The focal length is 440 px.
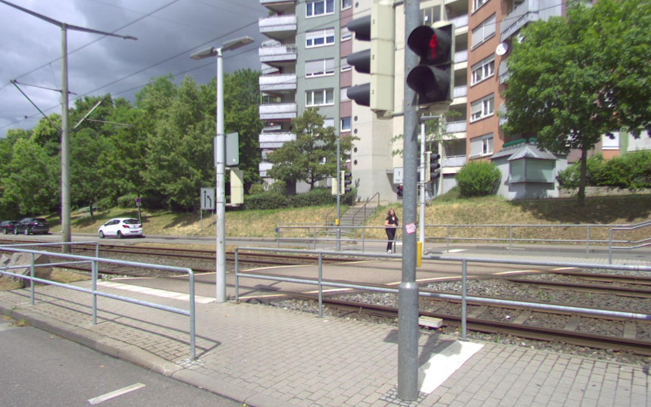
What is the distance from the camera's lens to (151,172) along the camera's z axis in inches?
1290

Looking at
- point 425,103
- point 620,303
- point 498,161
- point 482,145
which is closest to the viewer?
point 425,103

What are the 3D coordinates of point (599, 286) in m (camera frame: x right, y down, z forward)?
(5.04, 1.49, 8.15)

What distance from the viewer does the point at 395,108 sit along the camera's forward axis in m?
3.43

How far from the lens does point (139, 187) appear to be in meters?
38.0

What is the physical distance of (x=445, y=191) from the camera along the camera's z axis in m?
37.2

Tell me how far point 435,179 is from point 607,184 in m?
17.2

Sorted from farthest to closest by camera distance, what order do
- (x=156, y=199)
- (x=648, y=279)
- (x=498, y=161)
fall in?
(x=156, y=199)
(x=498, y=161)
(x=648, y=279)

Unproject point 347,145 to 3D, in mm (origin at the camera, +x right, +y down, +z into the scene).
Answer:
(1761, -4546, 35321)

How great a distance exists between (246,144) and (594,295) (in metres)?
40.9

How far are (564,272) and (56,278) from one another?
11.4 meters

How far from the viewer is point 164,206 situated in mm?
46728

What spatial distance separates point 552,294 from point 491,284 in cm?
105

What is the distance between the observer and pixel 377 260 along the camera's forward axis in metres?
12.4

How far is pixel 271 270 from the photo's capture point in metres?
10.6

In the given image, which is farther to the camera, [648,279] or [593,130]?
[593,130]

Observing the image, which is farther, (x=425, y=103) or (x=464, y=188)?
(x=464, y=188)

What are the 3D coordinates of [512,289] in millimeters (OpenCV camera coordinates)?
(3540, 1578, 8302)

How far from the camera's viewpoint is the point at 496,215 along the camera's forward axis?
2102 centimetres

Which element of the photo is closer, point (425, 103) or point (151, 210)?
point (425, 103)

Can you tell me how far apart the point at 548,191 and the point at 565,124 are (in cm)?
984

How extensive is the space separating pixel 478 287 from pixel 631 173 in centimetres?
2083

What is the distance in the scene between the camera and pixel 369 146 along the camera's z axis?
38319mm
